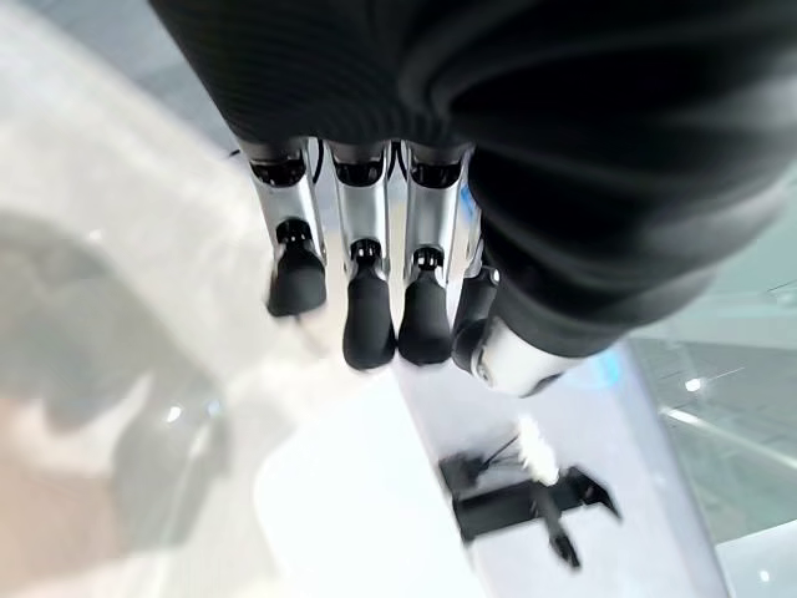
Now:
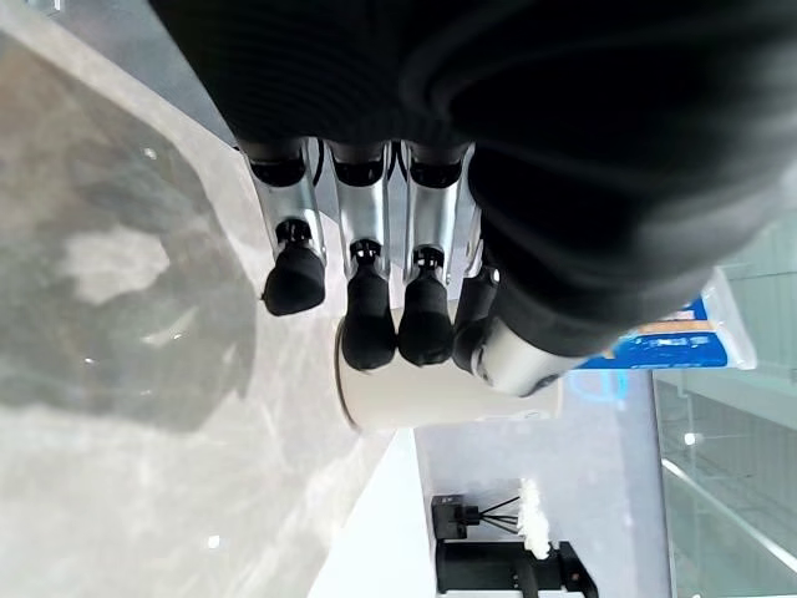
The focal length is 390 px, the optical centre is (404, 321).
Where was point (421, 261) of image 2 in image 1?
on the gripper
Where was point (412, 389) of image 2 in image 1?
hidden
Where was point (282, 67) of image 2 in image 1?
on the gripper
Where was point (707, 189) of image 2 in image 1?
on the gripper
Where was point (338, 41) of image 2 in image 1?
on the gripper
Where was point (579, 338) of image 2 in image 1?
on the gripper
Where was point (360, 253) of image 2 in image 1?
on the gripper
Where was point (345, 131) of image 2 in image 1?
on the gripper
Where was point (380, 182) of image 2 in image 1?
on the gripper
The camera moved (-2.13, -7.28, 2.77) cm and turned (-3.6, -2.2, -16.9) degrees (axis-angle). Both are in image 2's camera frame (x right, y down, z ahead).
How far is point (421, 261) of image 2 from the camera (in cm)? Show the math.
Same point in image 1: it moves with the camera, so can't triangulate
Estimated depth ≈ 13.8 cm
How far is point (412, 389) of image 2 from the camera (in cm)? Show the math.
Same point in image 1: hidden, so can't triangulate
Estimated depth ≈ 25.3 cm
